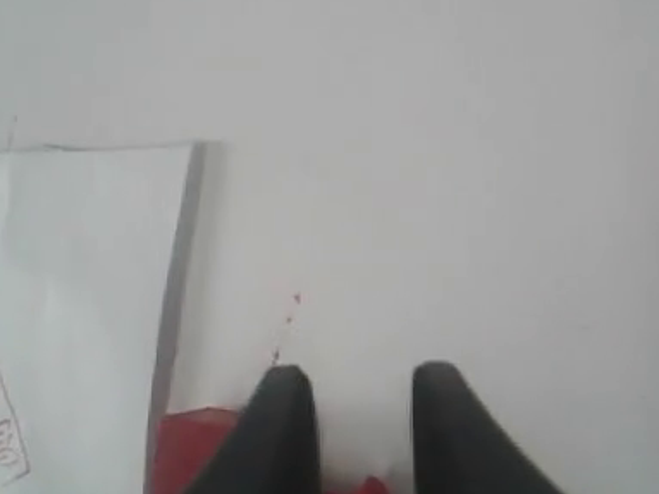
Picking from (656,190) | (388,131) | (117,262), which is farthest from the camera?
(117,262)

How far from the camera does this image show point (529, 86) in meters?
0.195

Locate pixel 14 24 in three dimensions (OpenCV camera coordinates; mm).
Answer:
(-98, -69, 265)

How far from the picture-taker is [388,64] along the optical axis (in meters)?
0.209

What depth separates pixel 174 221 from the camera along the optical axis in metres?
0.222

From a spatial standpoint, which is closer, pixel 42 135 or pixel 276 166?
pixel 276 166

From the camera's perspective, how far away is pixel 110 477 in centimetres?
22.3

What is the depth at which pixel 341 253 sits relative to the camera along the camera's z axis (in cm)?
20.0

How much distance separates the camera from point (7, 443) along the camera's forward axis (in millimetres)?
240

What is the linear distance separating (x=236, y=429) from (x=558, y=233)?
0.350 ft

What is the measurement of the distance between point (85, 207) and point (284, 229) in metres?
0.064

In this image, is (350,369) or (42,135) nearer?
(350,369)

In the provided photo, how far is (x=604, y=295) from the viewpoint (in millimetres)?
181

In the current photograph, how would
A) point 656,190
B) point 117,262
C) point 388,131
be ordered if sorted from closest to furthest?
point 656,190, point 388,131, point 117,262

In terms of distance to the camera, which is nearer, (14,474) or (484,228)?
(484,228)

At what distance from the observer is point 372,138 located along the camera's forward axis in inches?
8.03

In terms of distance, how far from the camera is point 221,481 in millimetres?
90

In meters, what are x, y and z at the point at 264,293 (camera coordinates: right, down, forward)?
(-0.016, 0.011, 0.208)

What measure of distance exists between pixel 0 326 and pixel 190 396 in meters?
0.068

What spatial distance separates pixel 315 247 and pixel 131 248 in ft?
0.179

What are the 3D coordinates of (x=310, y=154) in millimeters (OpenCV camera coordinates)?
(-5, -23, 207)

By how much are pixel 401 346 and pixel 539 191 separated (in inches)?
1.84

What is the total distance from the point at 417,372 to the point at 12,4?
0.178 metres
